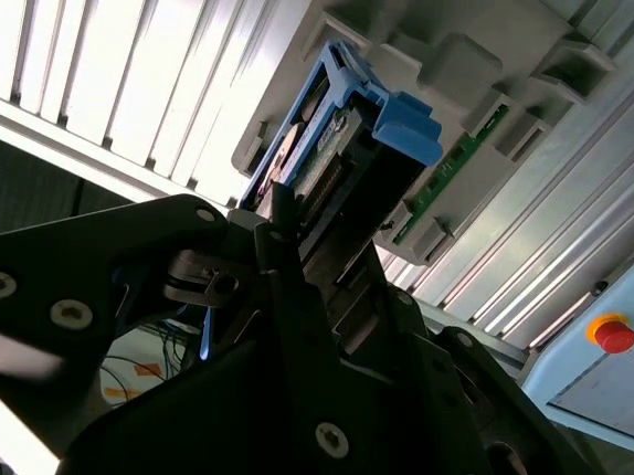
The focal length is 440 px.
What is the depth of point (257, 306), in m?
0.097
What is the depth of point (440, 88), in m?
0.205
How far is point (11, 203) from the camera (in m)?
1.340
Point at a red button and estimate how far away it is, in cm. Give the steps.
Pixel: (615, 336)
Edges: (603, 349), (626, 325)
Span in the image = sqrt((626 - 603)^2 + (349 - 325)^2) = 33 px
Physical span: about 2.9 cm
Depth = focal length * physical span / span in the image = 440 * 2.9 / 33 = 38.7 cm
